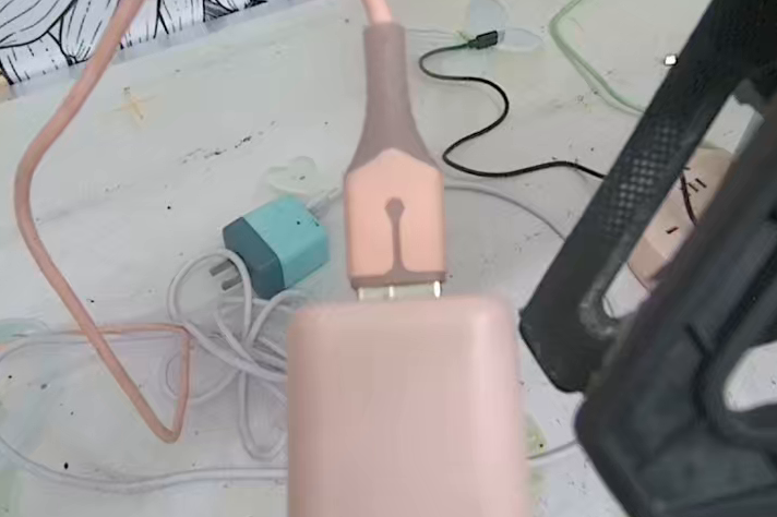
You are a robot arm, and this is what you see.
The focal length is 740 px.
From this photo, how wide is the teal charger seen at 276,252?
0.050 m

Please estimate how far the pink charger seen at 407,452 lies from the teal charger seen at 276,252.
0.323 m

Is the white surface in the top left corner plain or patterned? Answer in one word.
Patterned

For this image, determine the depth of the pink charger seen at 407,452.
0.077 m

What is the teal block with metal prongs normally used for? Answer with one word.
Charging

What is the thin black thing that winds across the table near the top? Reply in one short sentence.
It is a black cable.

